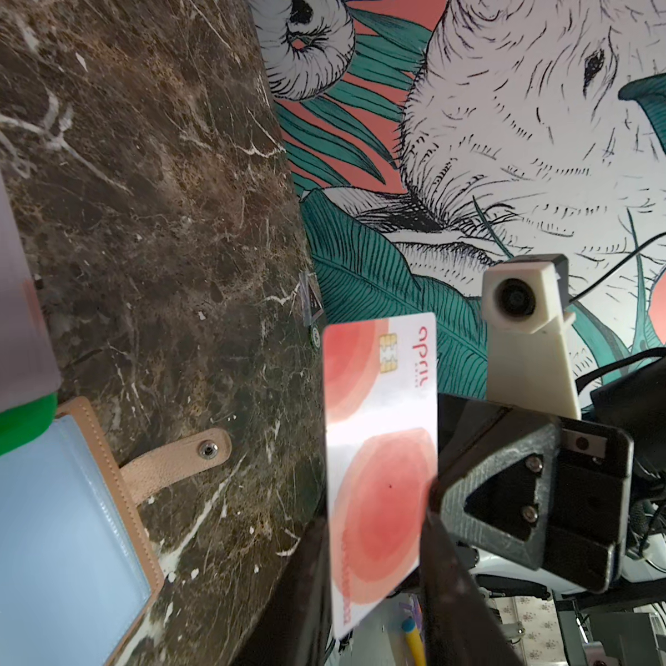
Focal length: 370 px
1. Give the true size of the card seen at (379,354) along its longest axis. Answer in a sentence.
Based on the photo, the length of the card seen at (379,354) is estimated at 0.077 m.
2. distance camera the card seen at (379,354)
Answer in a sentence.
The distance from the camera to the card seen at (379,354) comes out to 0.103 m.
